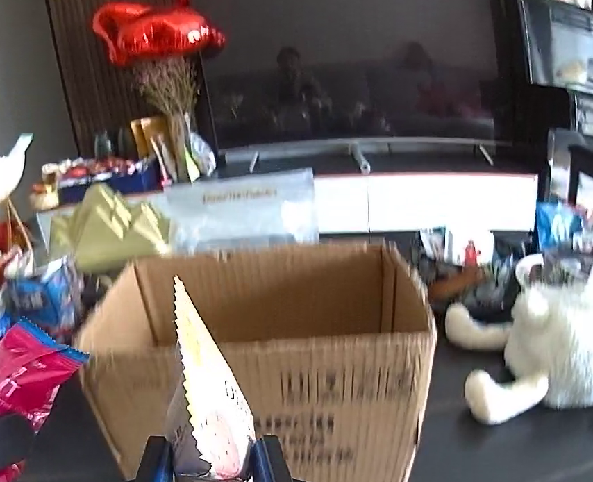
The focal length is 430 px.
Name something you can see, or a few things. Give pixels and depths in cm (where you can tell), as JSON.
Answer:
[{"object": "box", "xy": [276, 355], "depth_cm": 23.5}, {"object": "pink packet", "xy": [15, 383], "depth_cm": 12.0}, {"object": "white plush toy", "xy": [581, 348]}]

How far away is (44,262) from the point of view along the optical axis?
53.9cm

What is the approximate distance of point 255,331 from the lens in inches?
15.77

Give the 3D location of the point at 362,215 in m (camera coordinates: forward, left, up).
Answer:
(1.501, -0.234, 0.093)

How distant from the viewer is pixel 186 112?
1630mm

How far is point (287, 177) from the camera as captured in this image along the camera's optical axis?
1.837 ft

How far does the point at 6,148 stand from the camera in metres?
2.672

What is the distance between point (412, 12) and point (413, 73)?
25.4 centimetres

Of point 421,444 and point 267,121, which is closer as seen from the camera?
point 421,444

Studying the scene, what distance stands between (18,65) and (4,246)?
5.401ft

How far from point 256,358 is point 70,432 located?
0.908 feet

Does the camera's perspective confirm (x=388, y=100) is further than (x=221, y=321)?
Yes

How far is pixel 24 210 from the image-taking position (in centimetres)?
278.0

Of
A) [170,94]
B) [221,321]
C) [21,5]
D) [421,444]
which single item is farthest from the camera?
[21,5]

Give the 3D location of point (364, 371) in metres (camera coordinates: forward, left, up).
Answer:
(0.240, -0.041, -0.074)

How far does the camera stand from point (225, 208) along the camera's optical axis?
0.572m

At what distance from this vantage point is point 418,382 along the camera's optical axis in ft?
0.800

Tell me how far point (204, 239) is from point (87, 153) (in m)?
1.553
